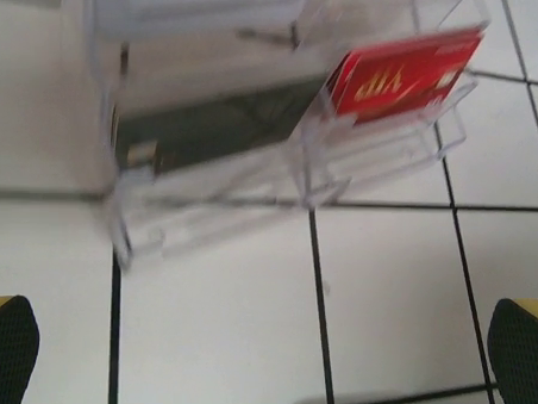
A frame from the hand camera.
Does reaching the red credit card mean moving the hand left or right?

Confirmed: right.

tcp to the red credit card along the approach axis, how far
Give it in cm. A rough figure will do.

Roughly 15 centimeters ahead of the tips.

